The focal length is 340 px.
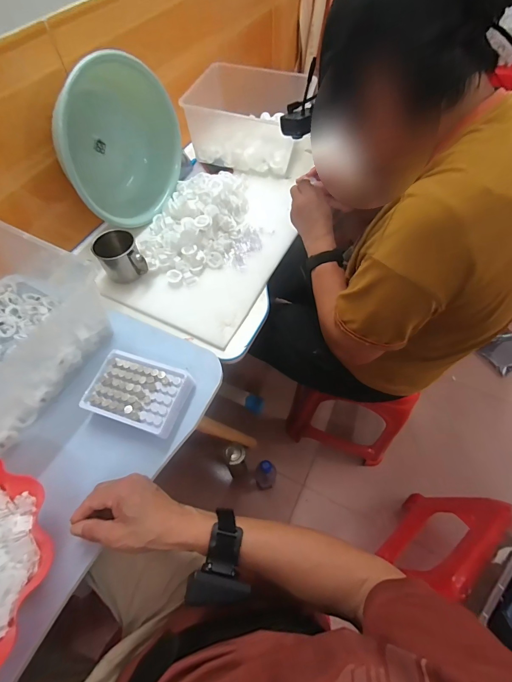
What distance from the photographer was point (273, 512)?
1.069 metres

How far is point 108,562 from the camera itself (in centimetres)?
44.8

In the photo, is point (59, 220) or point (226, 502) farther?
point (226, 502)

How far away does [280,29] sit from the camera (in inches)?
49.89

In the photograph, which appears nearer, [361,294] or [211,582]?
[211,582]

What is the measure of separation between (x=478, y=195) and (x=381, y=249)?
113 mm

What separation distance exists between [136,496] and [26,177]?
63.2 centimetres

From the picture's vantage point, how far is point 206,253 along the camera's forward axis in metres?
0.717

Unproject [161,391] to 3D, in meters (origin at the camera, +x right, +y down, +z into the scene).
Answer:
(-0.136, 0.072, 0.482)

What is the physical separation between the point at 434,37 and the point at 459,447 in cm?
125.4

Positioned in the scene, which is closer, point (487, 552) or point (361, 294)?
point (361, 294)

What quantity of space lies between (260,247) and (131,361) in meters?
0.392

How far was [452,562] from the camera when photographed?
643mm

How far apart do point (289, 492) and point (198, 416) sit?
0.714 metres

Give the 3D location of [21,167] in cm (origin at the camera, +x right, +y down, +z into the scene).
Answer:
(-43.9, -32.4, 62.8)

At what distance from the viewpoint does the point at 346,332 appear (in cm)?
53.5

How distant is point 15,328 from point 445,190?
0.672 metres

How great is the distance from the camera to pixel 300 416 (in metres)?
1.073

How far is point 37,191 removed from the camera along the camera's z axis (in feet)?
2.436

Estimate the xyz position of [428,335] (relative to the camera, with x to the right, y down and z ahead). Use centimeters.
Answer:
(28.6, -0.9, 55.6)

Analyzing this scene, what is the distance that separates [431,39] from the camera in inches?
15.18

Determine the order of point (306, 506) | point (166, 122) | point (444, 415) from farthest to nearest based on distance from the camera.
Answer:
point (444, 415) → point (306, 506) → point (166, 122)

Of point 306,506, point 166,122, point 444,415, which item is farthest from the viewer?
point 444,415
